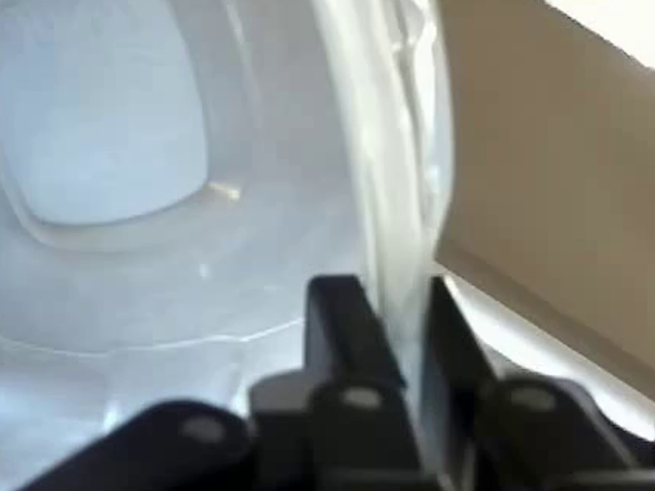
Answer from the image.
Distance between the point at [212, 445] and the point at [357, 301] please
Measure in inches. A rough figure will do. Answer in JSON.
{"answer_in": 2}
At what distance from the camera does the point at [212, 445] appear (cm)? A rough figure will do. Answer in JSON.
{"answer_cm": 12}
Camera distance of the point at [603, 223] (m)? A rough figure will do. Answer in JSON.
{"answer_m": 0.84}
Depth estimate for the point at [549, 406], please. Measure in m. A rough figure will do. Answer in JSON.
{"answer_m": 0.13}
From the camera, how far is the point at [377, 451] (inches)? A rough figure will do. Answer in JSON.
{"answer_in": 5}
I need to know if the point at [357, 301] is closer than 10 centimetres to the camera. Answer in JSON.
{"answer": false}
